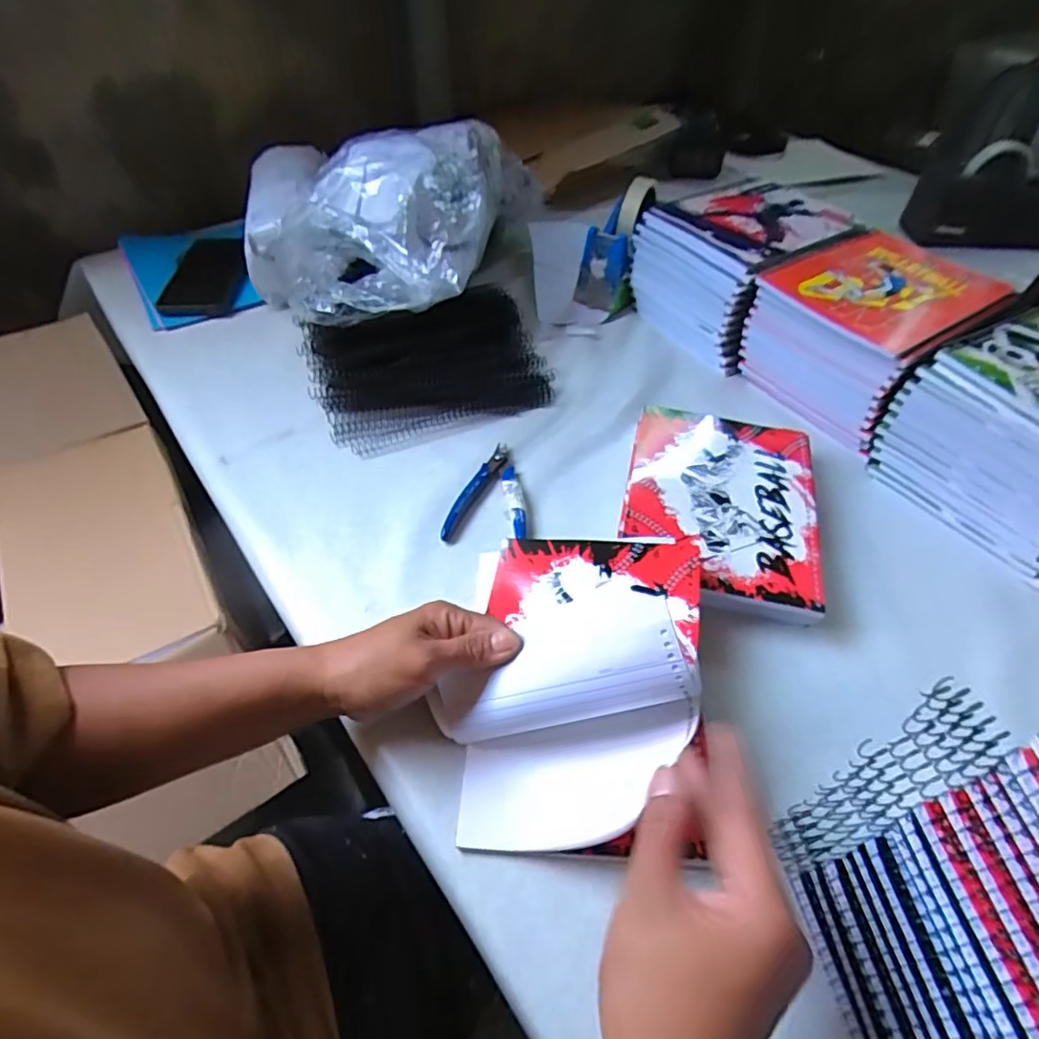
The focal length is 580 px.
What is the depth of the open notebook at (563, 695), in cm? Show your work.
Opposite edges: (563, 539), (563, 853)
Physical size ≈ 19.1 cm
Size in pixels = 853 − 539 = 314 px
Distance from the camera = focal length × physical size ÷ size in pixels = 580 × 19.1 ÷ 314 = 35.3 cm
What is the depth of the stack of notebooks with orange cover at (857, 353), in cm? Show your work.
Opposite edges: (739, 366), (1015, 293)
Physical size ≈ 28.9 cm
Size in pixels = √((1015 − 739)² + (366 − 293)²) = 285 px
Distance from the camera = focal length × physical size ÷ size in pixels = 580 × 28.9 ÷ 285 = 58.8 cm
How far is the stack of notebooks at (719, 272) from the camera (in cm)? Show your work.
Opposite edges: (795, 189), (665, 337)
Physical size ≈ 22.5 cm
Size in pixels = √((795 − 665)² + (337 − 189)²) = 197 px
Distance from the camera = focal length × physical size ÷ size in pixels = 580 × 22.5 ÷ 197 = 66.2 cm
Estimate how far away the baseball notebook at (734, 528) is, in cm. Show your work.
Opposite edges: (720, 417), (720, 602)
Physical size ≈ 15.4 cm
Size in pixels = 602 − 417 = 185 px
Distance from the camera = focal length × physical size ÷ size in pixels = 580 × 15.4 ÷ 185 = 48.3 cm
